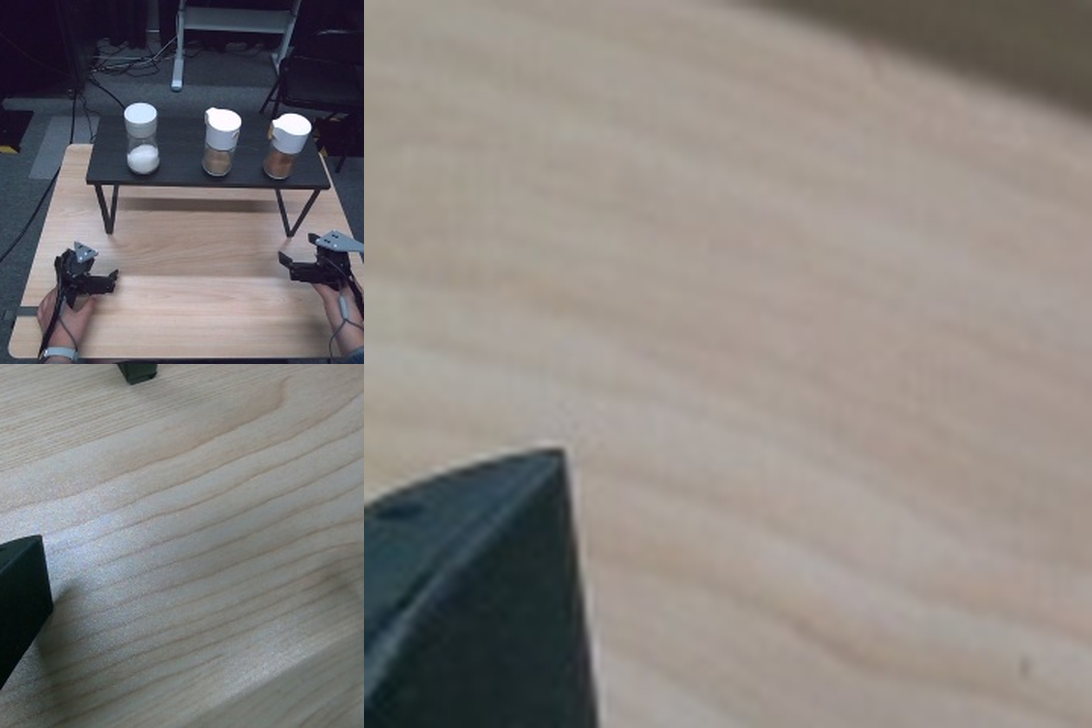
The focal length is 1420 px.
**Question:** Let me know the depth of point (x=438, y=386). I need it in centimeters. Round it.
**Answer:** 25

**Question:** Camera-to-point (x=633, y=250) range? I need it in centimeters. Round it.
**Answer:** 26

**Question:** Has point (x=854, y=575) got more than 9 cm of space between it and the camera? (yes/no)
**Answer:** yes

